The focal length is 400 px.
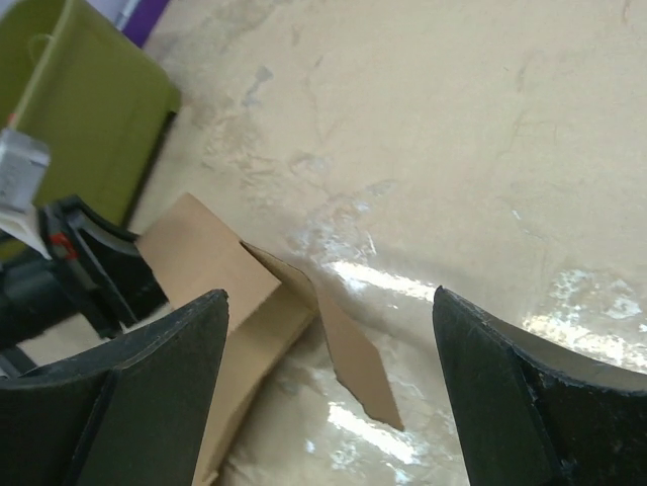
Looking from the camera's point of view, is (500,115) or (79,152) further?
(79,152)

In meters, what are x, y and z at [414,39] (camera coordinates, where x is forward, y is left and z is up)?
(0.382, -0.081, 0.202)

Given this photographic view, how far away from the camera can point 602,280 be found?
0.247m

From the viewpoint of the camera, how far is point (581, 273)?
0.254 metres

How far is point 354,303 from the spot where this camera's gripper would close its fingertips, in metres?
0.185

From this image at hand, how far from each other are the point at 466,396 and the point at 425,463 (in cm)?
19.0

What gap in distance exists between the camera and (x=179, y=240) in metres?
0.281

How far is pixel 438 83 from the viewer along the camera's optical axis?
353 mm

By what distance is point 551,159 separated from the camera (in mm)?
284

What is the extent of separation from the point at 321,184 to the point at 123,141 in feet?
0.935

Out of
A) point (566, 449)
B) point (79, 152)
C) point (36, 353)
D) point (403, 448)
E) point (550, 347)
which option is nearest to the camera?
point (566, 449)

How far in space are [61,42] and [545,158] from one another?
481 mm

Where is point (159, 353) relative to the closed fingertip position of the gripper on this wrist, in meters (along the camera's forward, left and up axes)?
(-0.059, 0.038, -0.006)

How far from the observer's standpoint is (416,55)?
1.234ft

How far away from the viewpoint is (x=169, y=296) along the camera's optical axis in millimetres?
247

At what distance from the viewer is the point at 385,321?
1.023 ft

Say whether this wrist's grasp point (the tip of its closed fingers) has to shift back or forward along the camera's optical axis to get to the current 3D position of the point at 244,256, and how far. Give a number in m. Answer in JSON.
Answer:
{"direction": "forward", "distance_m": 0.102}

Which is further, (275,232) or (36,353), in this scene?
(36,353)

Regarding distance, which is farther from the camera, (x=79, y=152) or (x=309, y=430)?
(x=79, y=152)

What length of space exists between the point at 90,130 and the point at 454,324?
1.610 feet

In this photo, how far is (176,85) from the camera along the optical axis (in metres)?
0.588

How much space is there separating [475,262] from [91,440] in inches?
10.56

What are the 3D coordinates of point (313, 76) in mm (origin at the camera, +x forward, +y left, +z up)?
(439, 20, 191)

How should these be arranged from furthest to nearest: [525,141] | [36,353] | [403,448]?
[36,353]
[525,141]
[403,448]

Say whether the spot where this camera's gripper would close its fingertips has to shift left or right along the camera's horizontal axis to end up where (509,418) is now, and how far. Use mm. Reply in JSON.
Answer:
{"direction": "right", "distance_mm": 39}

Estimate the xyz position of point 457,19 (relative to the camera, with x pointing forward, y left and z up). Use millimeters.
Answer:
(364, -116, 212)

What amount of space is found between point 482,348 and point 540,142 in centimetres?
24.8
